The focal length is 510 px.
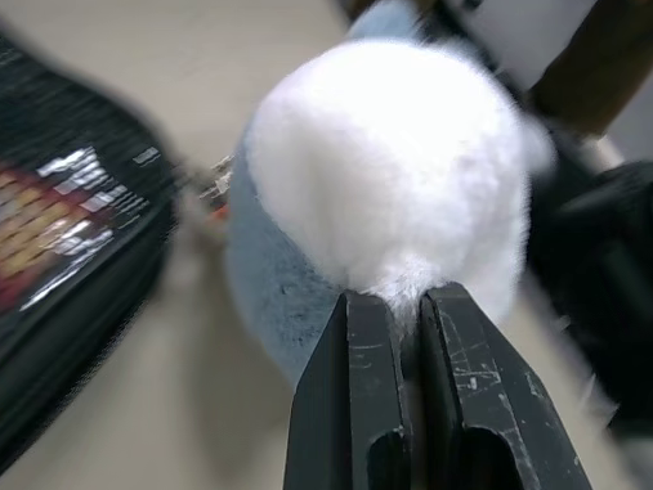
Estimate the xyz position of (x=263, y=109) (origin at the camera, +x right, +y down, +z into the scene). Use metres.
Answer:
(-0.013, -0.028, 0.105)

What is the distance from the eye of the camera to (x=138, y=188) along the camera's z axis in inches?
5.56

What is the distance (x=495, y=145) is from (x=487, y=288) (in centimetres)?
3.0

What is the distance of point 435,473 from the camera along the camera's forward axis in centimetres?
6.6

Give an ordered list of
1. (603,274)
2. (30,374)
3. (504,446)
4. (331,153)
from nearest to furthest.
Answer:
(504,446) < (331,153) < (30,374) < (603,274)

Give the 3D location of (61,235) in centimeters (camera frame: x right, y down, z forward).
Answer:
(-6.7, -0.2, 13.1)

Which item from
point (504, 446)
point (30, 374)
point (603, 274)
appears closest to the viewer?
point (504, 446)

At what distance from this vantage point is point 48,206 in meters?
0.13

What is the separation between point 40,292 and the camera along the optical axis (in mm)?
124

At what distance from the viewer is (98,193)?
0.452 ft

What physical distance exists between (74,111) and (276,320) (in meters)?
0.09

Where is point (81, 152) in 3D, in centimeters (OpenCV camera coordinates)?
(-6.7, -2.6, 14.1)

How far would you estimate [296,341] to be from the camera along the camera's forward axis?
0.10m

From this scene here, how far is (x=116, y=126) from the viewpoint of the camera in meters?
0.15

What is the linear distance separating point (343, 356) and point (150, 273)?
0.277 ft

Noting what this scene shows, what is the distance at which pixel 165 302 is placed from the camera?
146 mm

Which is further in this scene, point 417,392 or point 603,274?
point 603,274

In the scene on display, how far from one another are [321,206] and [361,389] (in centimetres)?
3.5

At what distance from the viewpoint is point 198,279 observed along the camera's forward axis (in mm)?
152

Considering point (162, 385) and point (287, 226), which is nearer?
point (287, 226)

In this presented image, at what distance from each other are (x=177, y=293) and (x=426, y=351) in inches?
3.61

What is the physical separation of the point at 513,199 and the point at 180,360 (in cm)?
9.6
